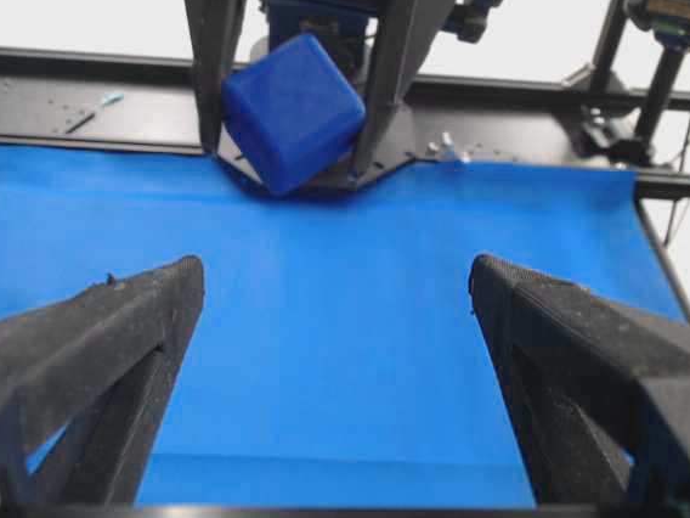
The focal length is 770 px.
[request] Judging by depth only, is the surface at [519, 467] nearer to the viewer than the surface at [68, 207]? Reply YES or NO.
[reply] YES
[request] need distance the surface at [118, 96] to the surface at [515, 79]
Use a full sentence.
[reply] The Euclidean distance from the surface at [118, 96] to the surface at [515, 79] measures 0.435 metres.
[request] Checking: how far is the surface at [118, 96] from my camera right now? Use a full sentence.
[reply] From the viewpoint of this photo, the surface at [118, 96] is 0.799 metres away.
